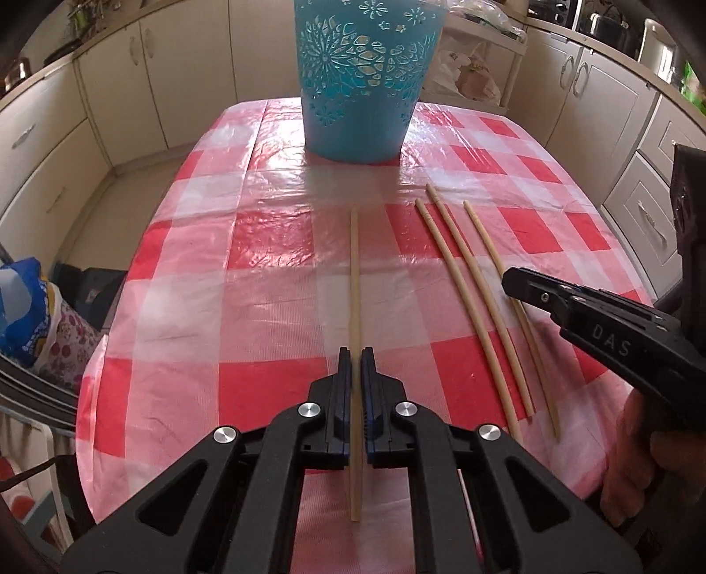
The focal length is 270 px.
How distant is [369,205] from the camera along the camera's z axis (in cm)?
19.6

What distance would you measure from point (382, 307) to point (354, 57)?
0.565 feet

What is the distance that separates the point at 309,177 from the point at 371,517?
0.764ft

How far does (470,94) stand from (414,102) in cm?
87.4

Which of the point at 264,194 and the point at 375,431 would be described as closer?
the point at 375,431

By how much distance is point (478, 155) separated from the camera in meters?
0.267

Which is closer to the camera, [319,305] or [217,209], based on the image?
[319,305]

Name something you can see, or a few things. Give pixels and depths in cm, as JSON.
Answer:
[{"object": "single chopstick", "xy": [354, 282], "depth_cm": 15.6}]

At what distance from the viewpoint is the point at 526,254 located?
0.184 metres

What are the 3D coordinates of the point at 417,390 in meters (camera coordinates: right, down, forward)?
(0.032, 0.050, 0.123)

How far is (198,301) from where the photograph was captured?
5.45 inches

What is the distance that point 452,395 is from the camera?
0.122 metres

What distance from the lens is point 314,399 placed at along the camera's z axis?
0.085 meters

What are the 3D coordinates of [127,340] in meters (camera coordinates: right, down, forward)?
(-0.132, 0.031, 0.117)

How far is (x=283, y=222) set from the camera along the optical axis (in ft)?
0.590

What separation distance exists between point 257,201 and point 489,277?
17.6 cm

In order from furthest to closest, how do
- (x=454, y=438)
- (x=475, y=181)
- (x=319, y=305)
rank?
(x=475, y=181), (x=319, y=305), (x=454, y=438)

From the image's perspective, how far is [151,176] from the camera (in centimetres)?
88.7
